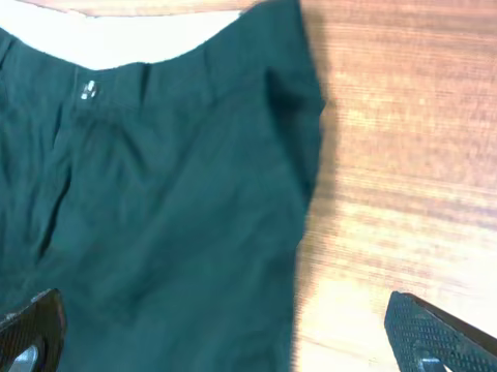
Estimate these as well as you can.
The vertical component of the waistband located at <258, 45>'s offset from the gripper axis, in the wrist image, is 6.1 centimetres up.
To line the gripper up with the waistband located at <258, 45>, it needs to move 1.8 centimetres to the right.
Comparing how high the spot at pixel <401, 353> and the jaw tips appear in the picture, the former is lower.
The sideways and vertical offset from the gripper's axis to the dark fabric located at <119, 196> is 9.7 centimetres to the left and 5.5 centimetres down.
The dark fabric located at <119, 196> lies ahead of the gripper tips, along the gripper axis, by 18.0 centimetres.
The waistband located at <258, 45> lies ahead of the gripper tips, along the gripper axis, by 20.9 centimetres.
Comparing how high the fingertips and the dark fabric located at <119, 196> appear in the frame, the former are lower.
